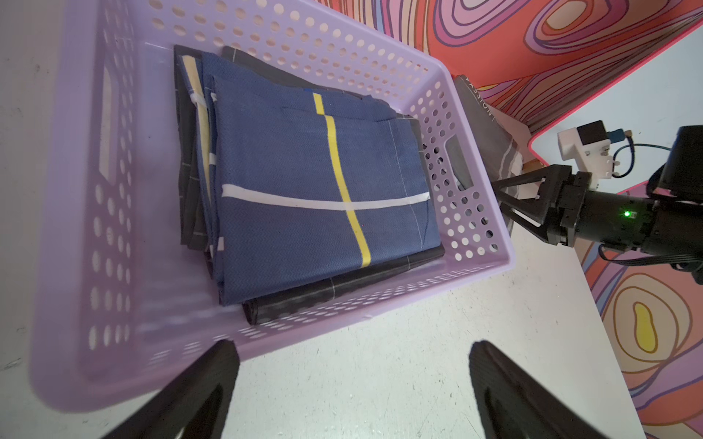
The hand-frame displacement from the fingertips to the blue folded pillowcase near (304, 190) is 3.9 centimetres to the left, 1.4 centimetres up and 12.6 centimetres forward.
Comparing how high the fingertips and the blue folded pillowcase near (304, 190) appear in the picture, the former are lower.
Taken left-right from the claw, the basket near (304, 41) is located 4.7 centimetres to the left.
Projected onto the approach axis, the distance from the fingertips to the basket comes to 23.1 centimetres.
